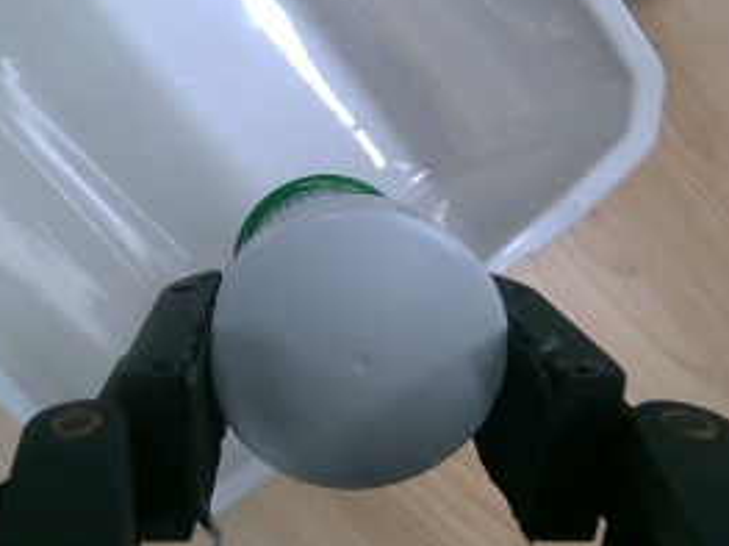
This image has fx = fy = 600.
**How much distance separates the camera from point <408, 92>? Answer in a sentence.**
The distance between the lens and point <408, 92> is 271 mm.

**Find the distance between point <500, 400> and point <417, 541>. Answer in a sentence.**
Measured point to point, point <500, 400> and point <417, 541> are 243 mm apart.

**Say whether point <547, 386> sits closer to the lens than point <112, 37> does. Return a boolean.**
True

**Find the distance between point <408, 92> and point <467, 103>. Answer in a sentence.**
Point <467, 103> lies at a distance from point <408, 92> of about 26 mm.

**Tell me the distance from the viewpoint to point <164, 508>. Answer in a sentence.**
The distance from the camera to point <164, 508> comes out to 74 mm.

